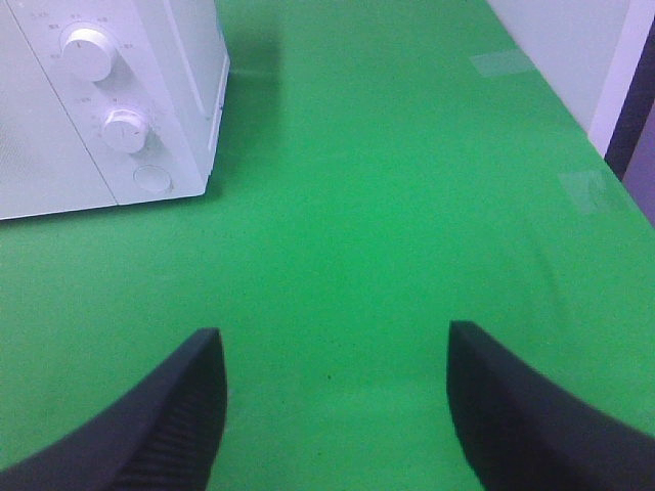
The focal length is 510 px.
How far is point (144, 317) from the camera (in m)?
0.451
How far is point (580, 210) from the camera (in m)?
0.499
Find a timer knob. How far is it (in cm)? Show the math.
Position in the image: (89, 53)
Opposite edges: (78, 76), (99, 29)
Size in the image = √((99 − 78)² + (76 − 29)²) = 51 px
Real size ≈ 4.0 cm
Distance = focal length × real size ÷ size in the image = 510 × 4.0 ÷ 51 = 40.0 cm
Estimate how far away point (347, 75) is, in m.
0.701
